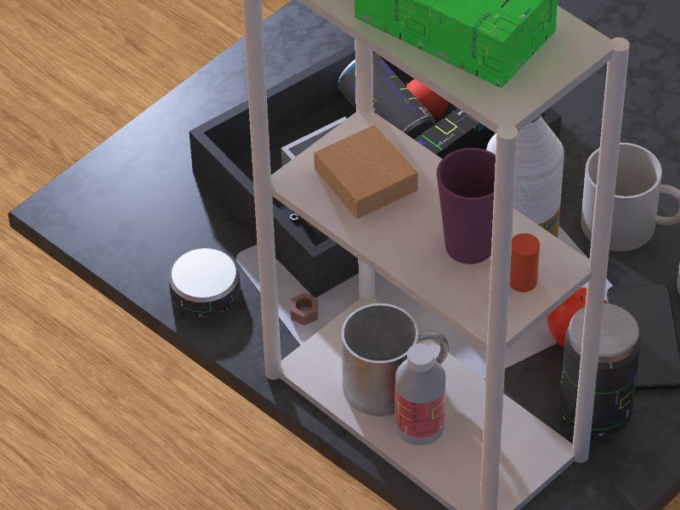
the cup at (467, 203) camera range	2.50 m
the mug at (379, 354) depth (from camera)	2.90 m
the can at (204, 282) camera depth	2.96 m
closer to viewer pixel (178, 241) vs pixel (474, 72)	pixel (474, 72)
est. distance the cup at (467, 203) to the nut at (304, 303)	0.52 m
